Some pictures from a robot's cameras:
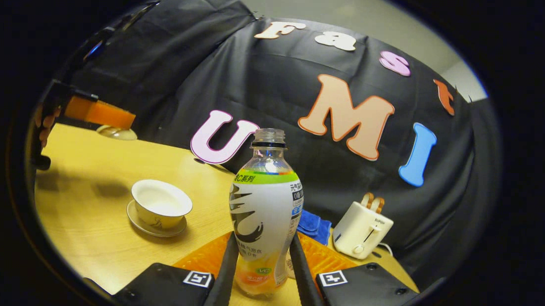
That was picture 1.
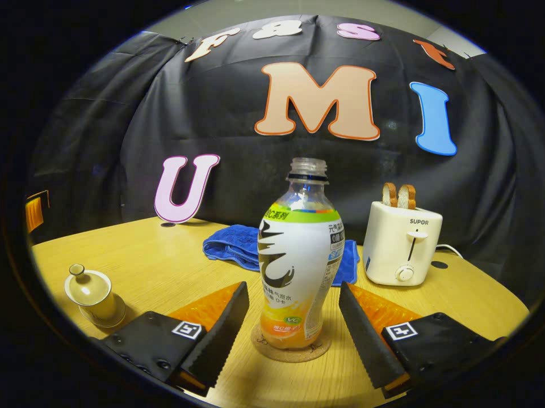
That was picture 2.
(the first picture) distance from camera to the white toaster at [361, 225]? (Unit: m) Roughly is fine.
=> approx. 0.35 m
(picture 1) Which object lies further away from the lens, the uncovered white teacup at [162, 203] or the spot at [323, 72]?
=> the spot at [323, 72]
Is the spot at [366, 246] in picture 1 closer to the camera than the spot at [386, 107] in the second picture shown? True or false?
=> true
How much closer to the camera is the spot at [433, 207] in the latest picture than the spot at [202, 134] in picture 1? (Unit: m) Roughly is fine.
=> 0.36 m
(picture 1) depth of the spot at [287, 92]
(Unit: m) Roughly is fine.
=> approx. 0.71 m
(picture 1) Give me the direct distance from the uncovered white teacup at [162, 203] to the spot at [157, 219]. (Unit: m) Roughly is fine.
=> approx. 0.03 m
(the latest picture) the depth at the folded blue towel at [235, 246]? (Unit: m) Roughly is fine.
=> approx. 0.41 m
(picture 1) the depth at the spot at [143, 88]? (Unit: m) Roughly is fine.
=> approx. 0.58 m
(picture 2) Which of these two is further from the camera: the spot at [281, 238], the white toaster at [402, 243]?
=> the white toaster at [402, 243]
